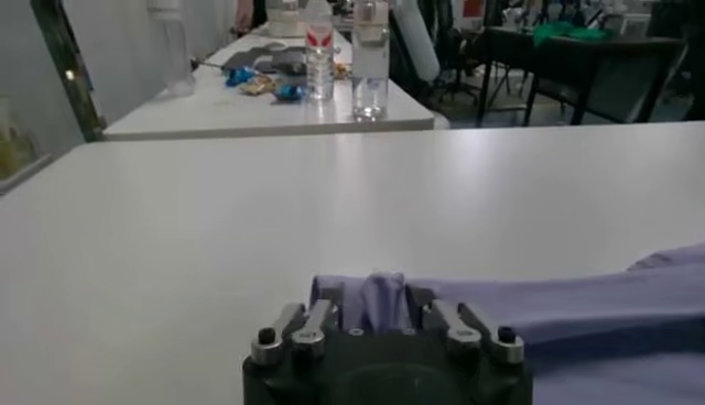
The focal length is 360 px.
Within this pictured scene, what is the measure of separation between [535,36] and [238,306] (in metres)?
2.669

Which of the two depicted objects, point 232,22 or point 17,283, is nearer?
point 17,283

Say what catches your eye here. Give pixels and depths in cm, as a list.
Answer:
- shirt (574,303): 26.2 cm

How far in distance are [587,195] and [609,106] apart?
2.459 metres

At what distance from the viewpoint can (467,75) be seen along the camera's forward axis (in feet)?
12.938

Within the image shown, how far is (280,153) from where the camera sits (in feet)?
1.738

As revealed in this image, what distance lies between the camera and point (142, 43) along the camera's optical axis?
2315 mm

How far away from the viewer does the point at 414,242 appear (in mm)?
342

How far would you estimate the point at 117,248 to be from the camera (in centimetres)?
33.5

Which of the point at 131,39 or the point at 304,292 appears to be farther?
the point at 131,39

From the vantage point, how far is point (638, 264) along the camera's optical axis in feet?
0.986

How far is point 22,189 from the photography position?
430 millimetres

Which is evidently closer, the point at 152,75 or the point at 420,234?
the point at 420,234

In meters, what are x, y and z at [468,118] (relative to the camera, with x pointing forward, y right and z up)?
(3.250, 1.039, 0.807)

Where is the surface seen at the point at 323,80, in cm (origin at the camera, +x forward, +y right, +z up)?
(77.7, -6.3, 27.3)

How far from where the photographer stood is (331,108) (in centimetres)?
72.8

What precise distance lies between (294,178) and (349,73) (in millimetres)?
615

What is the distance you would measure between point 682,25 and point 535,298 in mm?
5057
